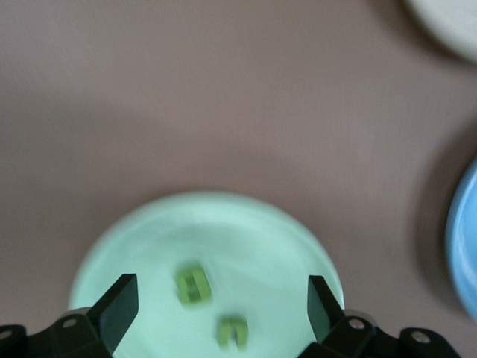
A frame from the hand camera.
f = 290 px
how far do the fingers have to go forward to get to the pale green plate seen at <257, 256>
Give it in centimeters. 5.9 cm from the fingertips.
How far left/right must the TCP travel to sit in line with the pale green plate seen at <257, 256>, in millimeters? Maybe 23 mm right.
